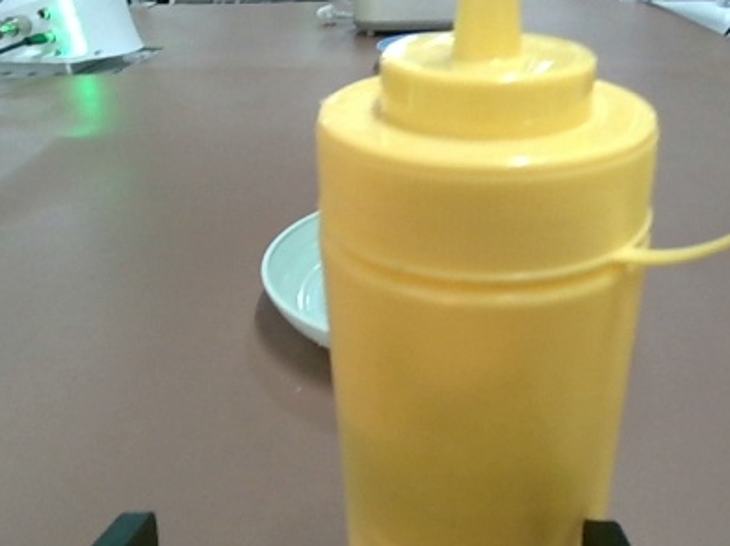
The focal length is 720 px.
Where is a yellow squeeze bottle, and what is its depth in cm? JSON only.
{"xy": [487, 169], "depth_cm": 10.6}
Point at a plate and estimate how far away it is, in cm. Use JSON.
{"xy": [294, 281], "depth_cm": 39.7}
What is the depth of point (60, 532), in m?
0.26
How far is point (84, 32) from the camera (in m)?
0.99
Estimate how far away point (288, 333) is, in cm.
37.1
